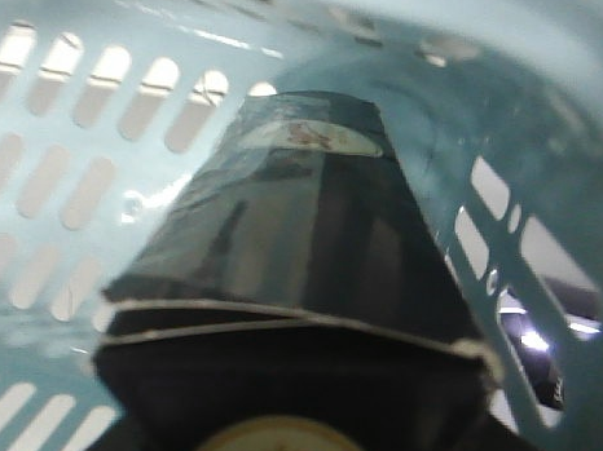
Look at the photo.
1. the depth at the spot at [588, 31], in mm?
The spot at [588, 31] has a depth from the camera of 70 millimeters.
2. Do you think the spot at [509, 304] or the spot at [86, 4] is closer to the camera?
In this photo, of the spot at [509, 304] and the spot at [86, 4], the one closer to the camera is the spot at [509, 304].
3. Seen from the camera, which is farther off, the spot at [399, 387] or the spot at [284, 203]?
Depth comparison of the spot at [399, 387] and the spot at [284, 203]: the farther is the spot at [284, 203].
